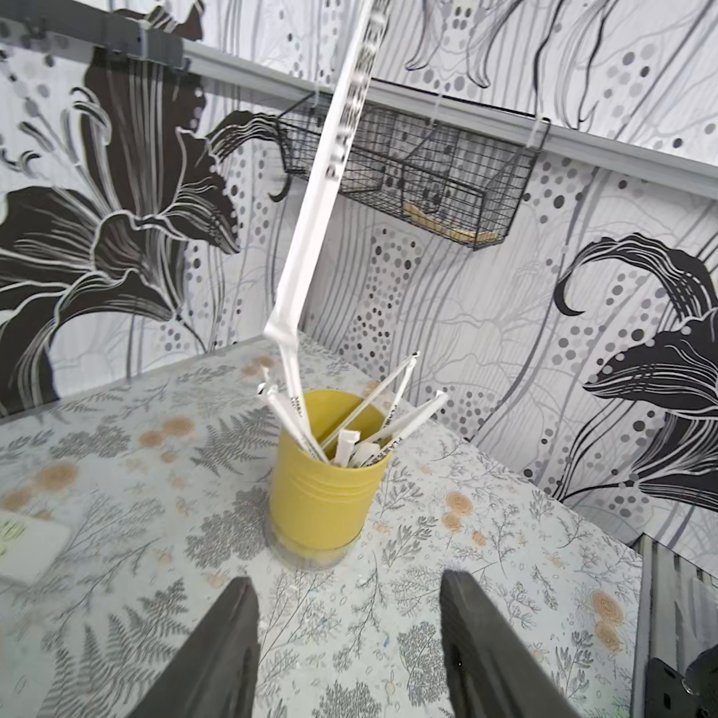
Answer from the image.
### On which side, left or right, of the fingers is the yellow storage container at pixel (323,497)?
Looks like left.

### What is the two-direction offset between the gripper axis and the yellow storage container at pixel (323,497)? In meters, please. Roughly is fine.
It's 0.02 m left and 0.19 m down in the gripper's frame.

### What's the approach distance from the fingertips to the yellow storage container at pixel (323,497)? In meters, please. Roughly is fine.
0.22 m.

